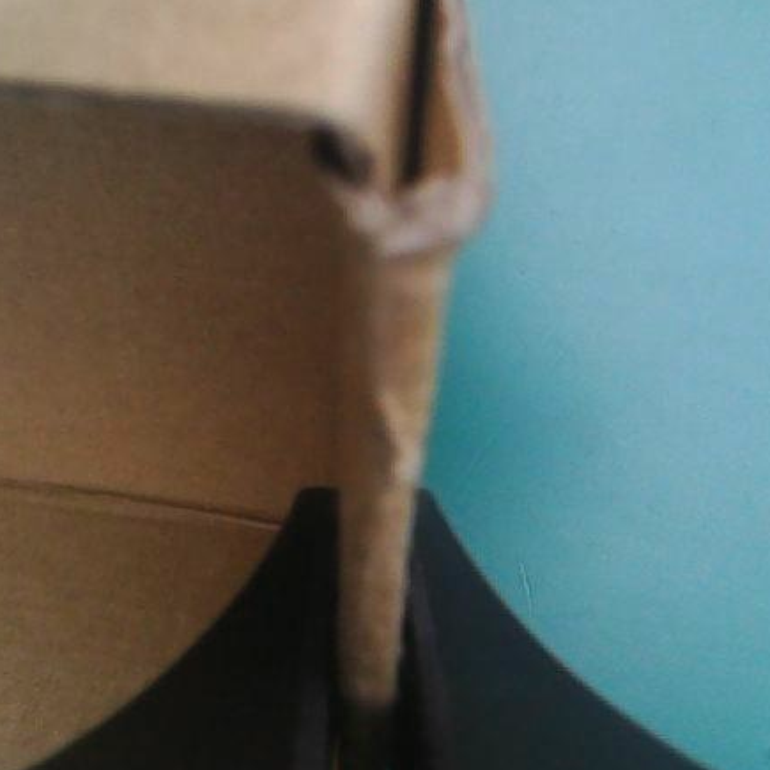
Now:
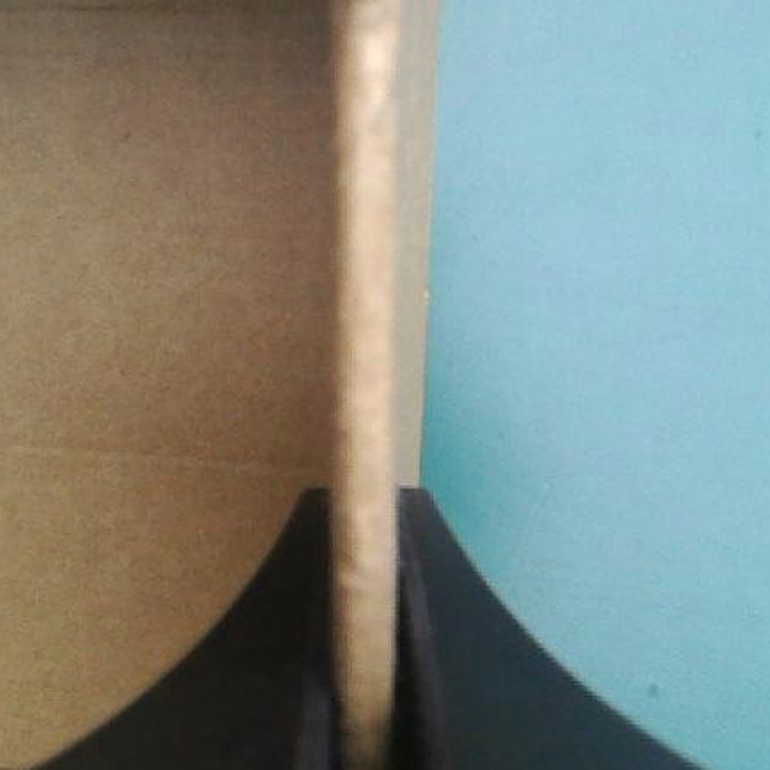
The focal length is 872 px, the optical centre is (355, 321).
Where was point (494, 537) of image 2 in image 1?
[557, 571]
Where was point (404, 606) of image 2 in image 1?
on the gripper
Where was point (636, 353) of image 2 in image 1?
[729, 355]
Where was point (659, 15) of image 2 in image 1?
out of view
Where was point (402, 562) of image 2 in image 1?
on the gripper
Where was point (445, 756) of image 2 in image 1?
on the gripper
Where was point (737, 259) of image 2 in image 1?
out of view
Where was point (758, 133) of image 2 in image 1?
out of view
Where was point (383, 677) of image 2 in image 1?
moved
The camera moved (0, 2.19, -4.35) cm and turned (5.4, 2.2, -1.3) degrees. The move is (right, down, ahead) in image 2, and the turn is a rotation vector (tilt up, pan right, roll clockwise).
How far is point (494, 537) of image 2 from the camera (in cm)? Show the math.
Match in image 1: (557, 571)
Lens distortion: small
Corrected for the turn = (557, 571) rotated by (-5.4, -2.2, 1.3) degrees = (521, 665)
Shift in y = 665 - 537 = 128 px
Pixels from centre = 665 - 321 = 344 px
Depth = (focal length · move down - pixels from centre · move ahead) / shift = (872 · 2.19 - 344 · (-4.35)) / 128 = (1909.68 - (-1496.4)) / 128 = 3406.08 / 128 = 26.6 cm
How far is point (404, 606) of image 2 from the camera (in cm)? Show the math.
Match in image 1: it moves with the camera, so can't triangulate
Estimated depth ≈ 9.0 cm
